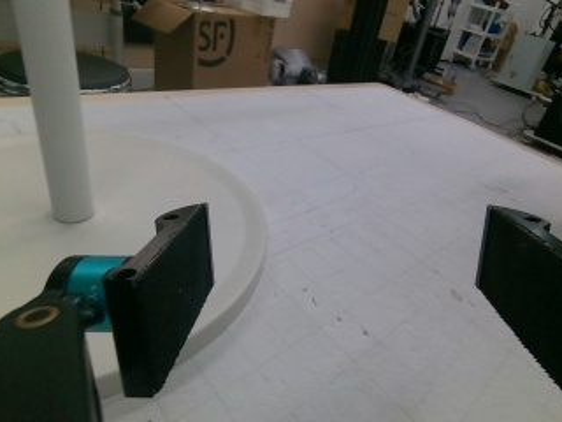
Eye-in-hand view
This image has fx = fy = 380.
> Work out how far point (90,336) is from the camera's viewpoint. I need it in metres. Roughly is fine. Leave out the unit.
0.15
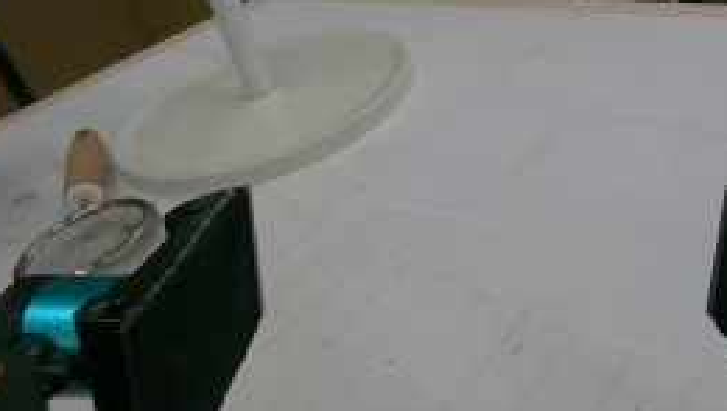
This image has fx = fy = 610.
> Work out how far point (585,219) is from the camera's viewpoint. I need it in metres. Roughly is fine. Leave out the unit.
0.24
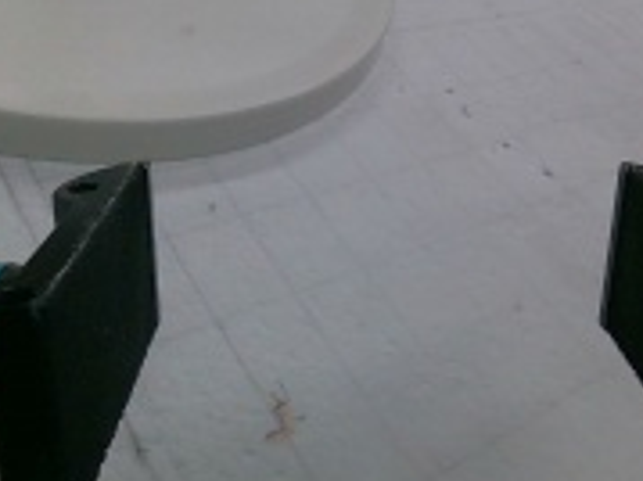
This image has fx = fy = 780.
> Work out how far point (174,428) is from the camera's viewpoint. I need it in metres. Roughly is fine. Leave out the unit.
0.14
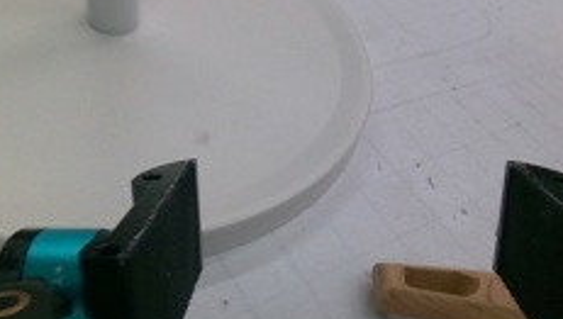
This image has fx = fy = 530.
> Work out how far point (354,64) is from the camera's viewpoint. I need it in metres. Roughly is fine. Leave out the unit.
0.23
